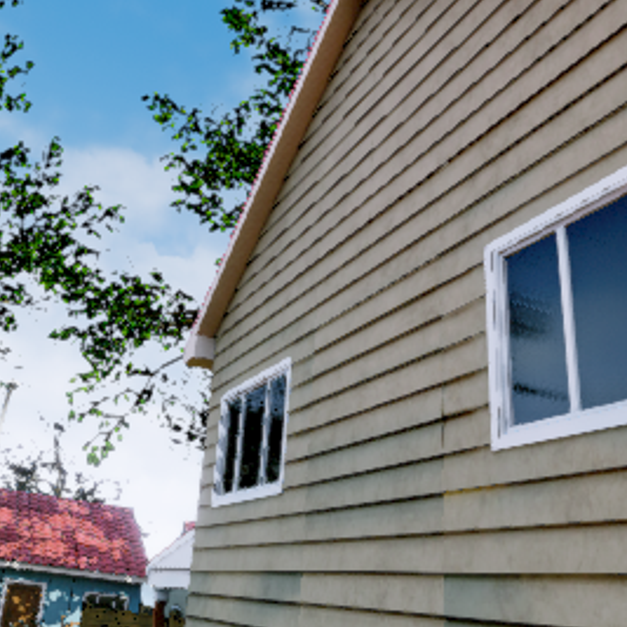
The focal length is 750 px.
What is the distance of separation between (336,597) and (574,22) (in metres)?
4.47

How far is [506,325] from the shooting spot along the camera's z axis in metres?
5.05

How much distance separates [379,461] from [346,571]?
93 centimetres

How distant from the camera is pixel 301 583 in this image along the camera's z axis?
6642 millimetres

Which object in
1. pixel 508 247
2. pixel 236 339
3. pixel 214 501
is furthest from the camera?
pixel 236 339

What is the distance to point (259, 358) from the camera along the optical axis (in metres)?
8.66

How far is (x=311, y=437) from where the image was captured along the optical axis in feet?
23.2

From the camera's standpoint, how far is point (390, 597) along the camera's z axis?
5.45m

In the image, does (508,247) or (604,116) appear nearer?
(604,116)

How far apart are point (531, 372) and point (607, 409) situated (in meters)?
0.64

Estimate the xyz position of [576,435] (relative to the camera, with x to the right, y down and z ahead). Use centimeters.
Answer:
(137, 65, 432)

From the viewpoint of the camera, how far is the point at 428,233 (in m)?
6.06

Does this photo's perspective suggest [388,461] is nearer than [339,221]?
Yes

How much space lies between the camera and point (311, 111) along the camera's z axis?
8.76m

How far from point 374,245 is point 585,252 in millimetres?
2436

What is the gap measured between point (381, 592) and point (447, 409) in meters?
1.42

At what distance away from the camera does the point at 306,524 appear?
679 cm

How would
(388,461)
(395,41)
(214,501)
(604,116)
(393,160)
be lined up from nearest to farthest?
(604,116) < (388,461) < (393,160) < (395,41) < (214,501)

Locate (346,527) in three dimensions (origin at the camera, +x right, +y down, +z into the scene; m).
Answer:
(0.22, 1.70, 6.18)

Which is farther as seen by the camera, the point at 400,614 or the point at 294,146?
the point at 294,146

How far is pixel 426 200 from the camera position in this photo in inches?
243

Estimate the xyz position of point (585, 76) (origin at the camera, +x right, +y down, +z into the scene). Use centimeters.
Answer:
(162, -146, 484)

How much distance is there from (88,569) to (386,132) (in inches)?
1156
